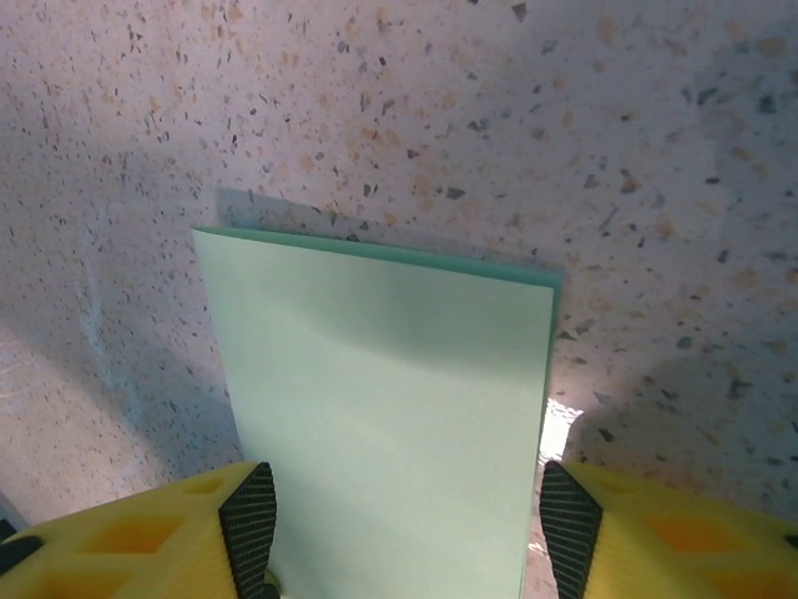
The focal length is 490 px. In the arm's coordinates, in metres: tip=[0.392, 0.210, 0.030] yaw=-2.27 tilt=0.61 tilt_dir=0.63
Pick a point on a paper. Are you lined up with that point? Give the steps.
Paper: at (388, 399)
Where the gripper would land, going straight down: (459, 435)
Offset right in the image ≈ -0.019 m
Offset up in the image ≈ 0.004 m
Image right, in the arm's axes = (cos(yaw), sin(yaw)) = (cos(-2.27), sin(-2.27)) = (-0.644, -0.765)
Image up, in the arm's axes = (-sin(yaw), cos(yaw)) = (0.765, -0.644)
Move = offset right × image right + offset up × image up = -0.019 × (-0.644, -0.765) + 0.004 × (0.765, -0.644) = (0.015, 0.012) m
Goal = tip + move = (0.392, 0.210) + (0.015, 0.012) = (0.407, 0.222) m
Distance to move = √(0.015² + 0.012²) = 0.019 m
Lined up (within 0.02 m)? 0.019 < 0.02, so yes
